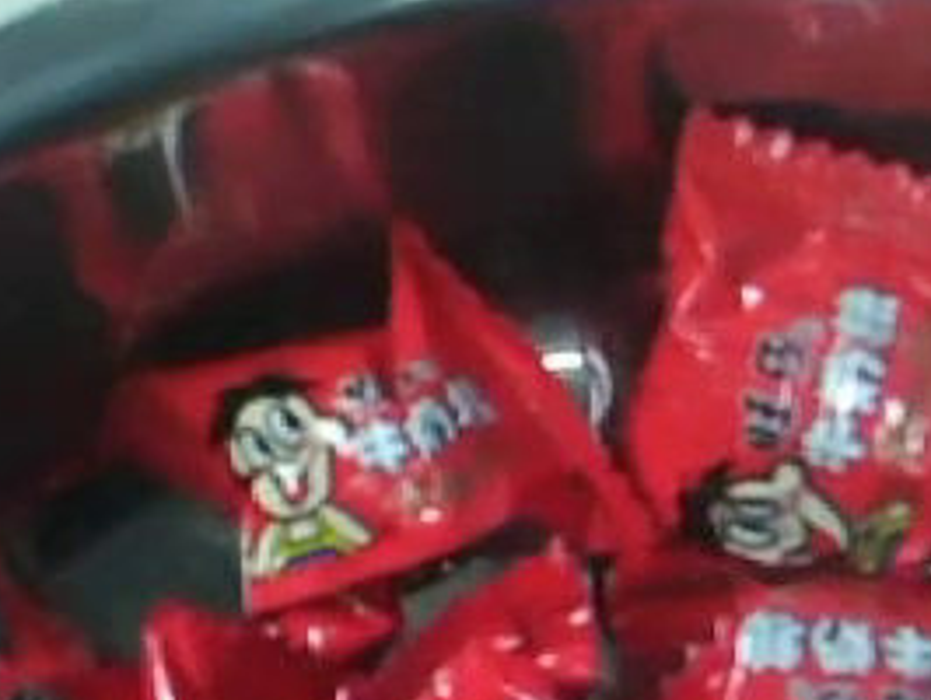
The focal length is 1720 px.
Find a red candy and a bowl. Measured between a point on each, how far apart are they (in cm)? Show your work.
Red candy: pixel (806, 411), depth ≈ 12.5 cm
Bowl: pixel (50, 208), depth ≈ 11.8 cm
Offset in the image plane ≈ 5.5 cm
Depth offset = 12.5 - 11.8 = 0.7 cm
Distance = √(offset in the image plane² + depth offset²) = √(5.5² + 0.7²) = 5.5 cm
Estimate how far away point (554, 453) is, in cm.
12.5
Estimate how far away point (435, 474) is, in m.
0.123
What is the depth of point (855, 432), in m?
0.124
